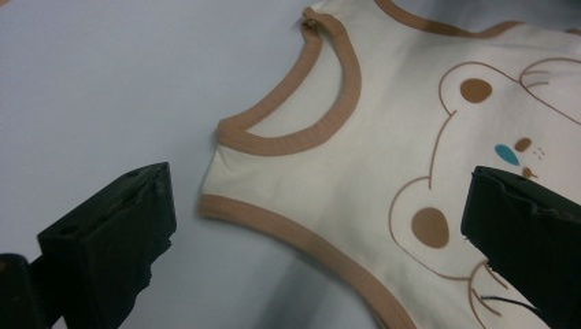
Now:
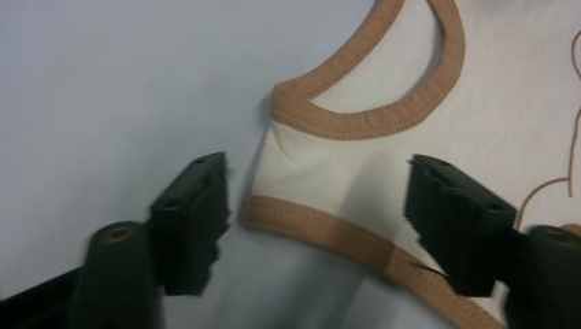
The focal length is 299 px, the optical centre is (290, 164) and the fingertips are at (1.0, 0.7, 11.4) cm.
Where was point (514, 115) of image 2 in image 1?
[394, 134]
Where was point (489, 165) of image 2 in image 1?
[374, 169]
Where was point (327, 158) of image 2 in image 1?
[257, 168]
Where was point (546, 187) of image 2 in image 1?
[413, 183]
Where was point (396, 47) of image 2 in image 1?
[311, 90]
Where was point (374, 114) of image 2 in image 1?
[291, 137]
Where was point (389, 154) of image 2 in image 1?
[301, 164]
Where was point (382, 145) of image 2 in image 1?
[297, 159]
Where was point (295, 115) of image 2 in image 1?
[234, 140]
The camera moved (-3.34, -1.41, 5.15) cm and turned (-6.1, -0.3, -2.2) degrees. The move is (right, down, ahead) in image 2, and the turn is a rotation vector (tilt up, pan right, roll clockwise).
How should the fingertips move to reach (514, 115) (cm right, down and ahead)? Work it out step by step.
Match in image 1: (394, 134)
Lens distortion: small
Without the rotation = (394, 134) rotated by (6.1, 0.3, 2.2) degrees = (399, 105)
Shift in x = 399 − 514 = -115 px
Pixels from centre = 399 − 290 = 109 px
Depth = (focal length × move right − pixels from centre × move ahead) / shift = (299 × (-3.34) − 109 × 5.15) / (-115) = (-998.66 − 561.35) / (-115) = -1560.01 / (-115) = 13.6 cm
Right of the camera = (x − centre x) × depth / focal length = (514 − 290) × 13.6 / 299 = 10.2 cm
Down from the camera = (y − centre y) × depth / focal length = (115 − 164) × 13.6 / 299 = -2.2 cm
From the fingertips = (right, down, depth) − fingertips = (10.2, -2.2, 13.6) − (1.0, 0.7, 11.4) = (9.2, -2.9, 2.2) cm
Would closing now pinch that exact spot? no
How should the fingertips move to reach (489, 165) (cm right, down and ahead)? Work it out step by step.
Match in image 1: (374, 169)
Lens distortion: small
Without the rotation = (374, 169) rotated by (6.1, 0.3, 2.2) degrees = (376, 140)
Shift in x = 376 − 489 = -113 px
Pixels from centre = 376 − 290 = 86 px
Depth = (focal length × move right − pixels from centre × move ahead) / shift = (299 × (-3.34) − 86 × 5.15) / (-113) = (-998.66 − 442.9) / (-113) = -1441.56 / (-113) = 12.8 cm
Right of the camera ≈ 8.7 cm
Down from the camera ≈ 0.0 cm
From the fingertips = (right, down, depth) − fingertips = (8.7, 0.0, 12.8) − (1.0, 0.7, 11.4) = (7.7, -0.7, 1.4) cm
Would closing now pinch that exact spot? no
